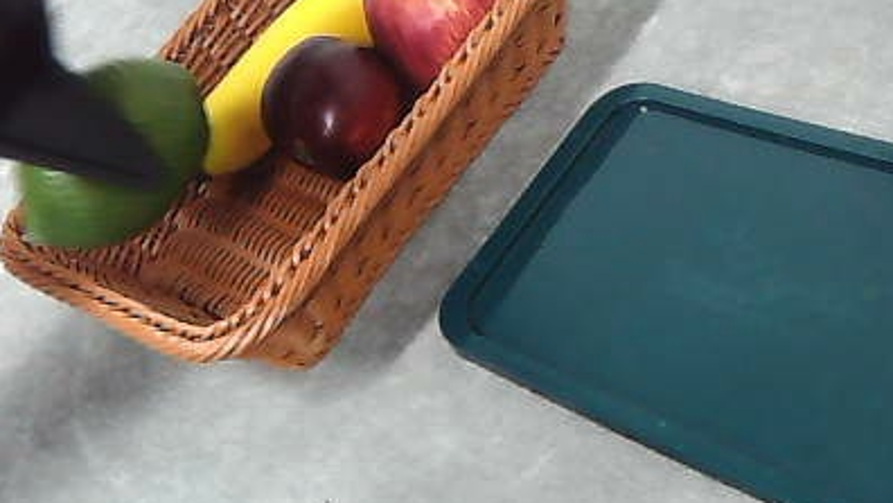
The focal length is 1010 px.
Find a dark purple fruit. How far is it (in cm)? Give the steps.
Position in the image: (328, 98)
Opposite edges: (302, 163), (360, 48)
Size in the image = sqrt((360 - 302)**2 + (163 - 48)**2) = 129 px
True size ~ 6.0 cm
Depth = focal length * true size / size in the image = 1010 * 6.0 / 129 = 47.0 cm
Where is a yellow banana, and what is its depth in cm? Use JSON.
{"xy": [314, 28], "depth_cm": 51.9}
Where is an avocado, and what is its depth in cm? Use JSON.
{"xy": [165, 111], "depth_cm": 42.9}
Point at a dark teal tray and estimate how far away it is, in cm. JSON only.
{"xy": [826, 328], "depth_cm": 39.1}
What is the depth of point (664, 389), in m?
0.400
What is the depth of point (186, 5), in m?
0.673
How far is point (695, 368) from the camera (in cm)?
40.0
